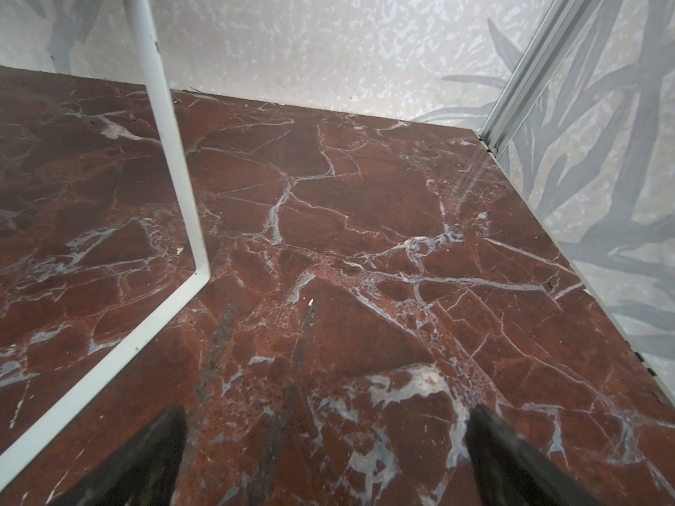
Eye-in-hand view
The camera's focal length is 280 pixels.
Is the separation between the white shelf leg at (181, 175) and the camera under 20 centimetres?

yep

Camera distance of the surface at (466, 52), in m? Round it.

0.40 metres

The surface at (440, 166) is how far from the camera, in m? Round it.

0.35 metres

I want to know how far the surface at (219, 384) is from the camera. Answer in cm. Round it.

15 centimetres

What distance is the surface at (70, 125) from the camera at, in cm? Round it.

26 centimetres

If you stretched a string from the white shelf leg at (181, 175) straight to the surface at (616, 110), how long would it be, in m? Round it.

0.43 metres

